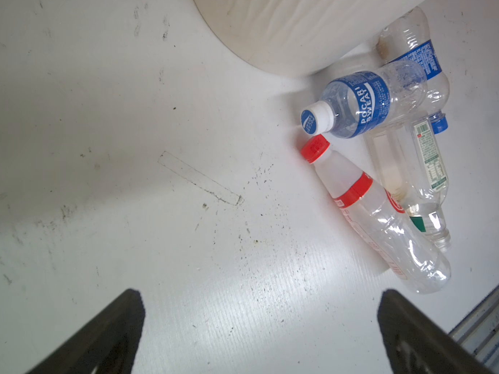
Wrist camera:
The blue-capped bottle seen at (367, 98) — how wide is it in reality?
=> About 57 mm.
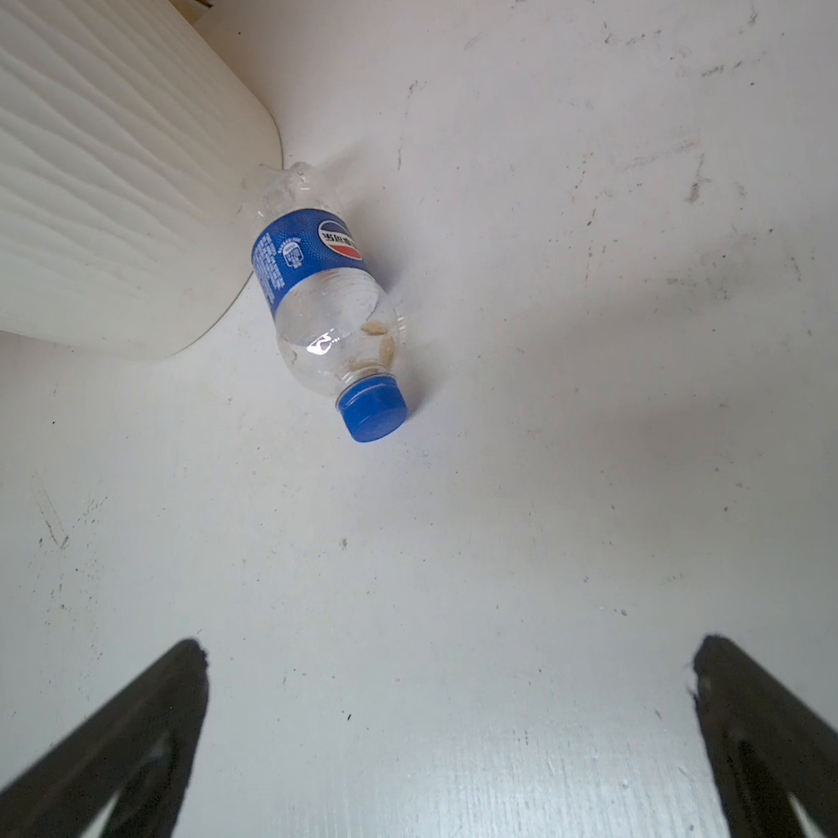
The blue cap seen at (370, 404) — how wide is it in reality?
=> About 29 mm.
